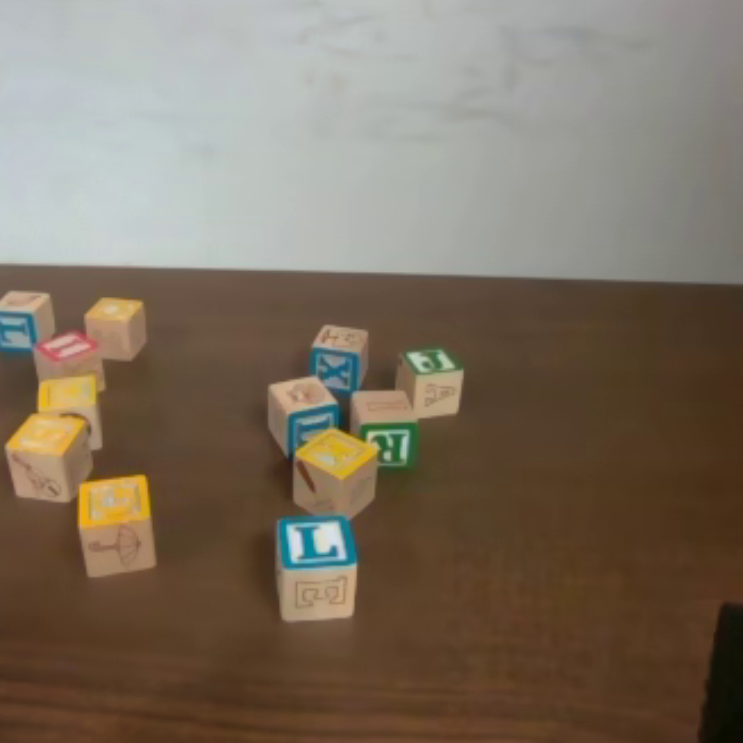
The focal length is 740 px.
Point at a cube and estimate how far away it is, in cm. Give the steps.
Pixel: (51, 460)
Opposite edges: (49, 416), (49, 501)
Apparent size = 501 − 416 = 85 px
Physical size ≈ 4.3 cm
Depth = focal length × physical size ÷ apparent size = 740 × 4.3 ÷ 85 = 37.4 cm
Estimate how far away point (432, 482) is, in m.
0.39
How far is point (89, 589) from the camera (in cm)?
32.5
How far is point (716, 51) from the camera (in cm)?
54.4
